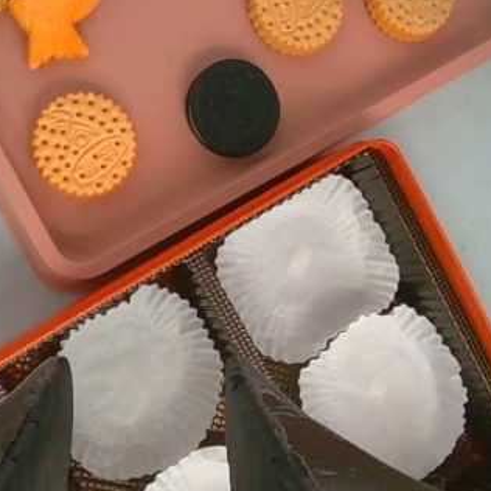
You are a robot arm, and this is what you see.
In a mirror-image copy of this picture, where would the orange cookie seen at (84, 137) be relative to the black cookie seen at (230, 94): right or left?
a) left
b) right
b)
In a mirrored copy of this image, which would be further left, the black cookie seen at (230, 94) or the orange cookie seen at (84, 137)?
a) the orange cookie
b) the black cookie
b)
